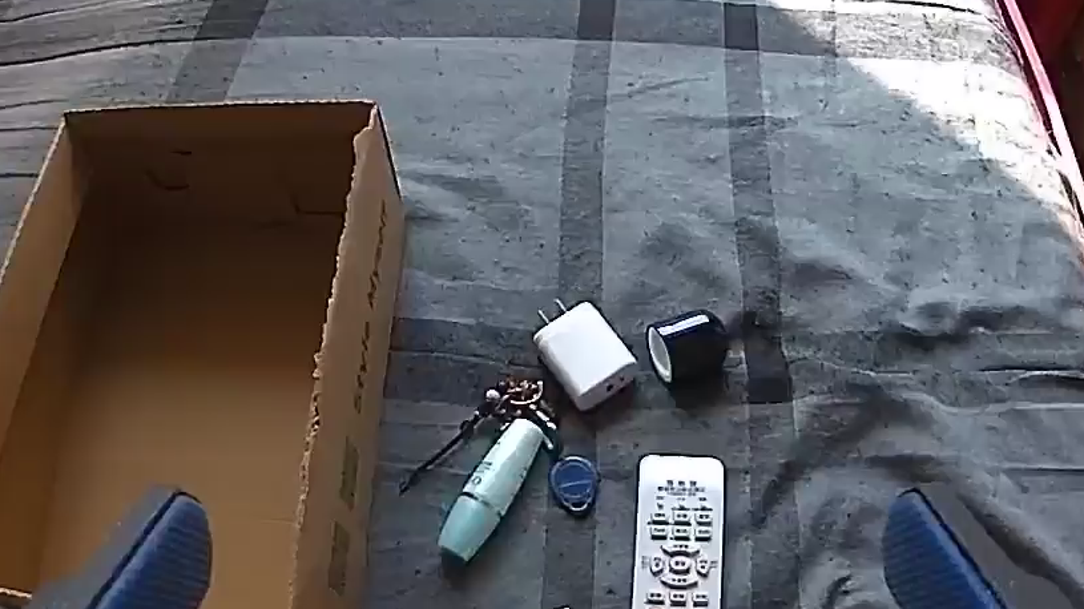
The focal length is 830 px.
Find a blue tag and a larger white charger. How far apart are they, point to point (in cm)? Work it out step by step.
Blue tag: at (573, 484), depth ~ 45.1 cm
Larger white charger: at (587, 354), depth ~ 47.4 cm
Offset in the image plane ~ 7.2 cm
Depth offset = 47.4 - 45.1 = 2.3 cm
Straight-line distance = sqrt(offset in the image plane**2 + depth offset**2) = sqrt(7.2**2 + 2.3**2) = 7.6 cm
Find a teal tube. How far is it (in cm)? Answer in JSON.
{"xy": [491, 487], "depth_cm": 43.7}
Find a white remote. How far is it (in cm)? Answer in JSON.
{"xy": [677, 577], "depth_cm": 41.1}
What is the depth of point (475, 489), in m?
0.435
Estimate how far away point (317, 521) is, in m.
0.344
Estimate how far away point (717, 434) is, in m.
0.463
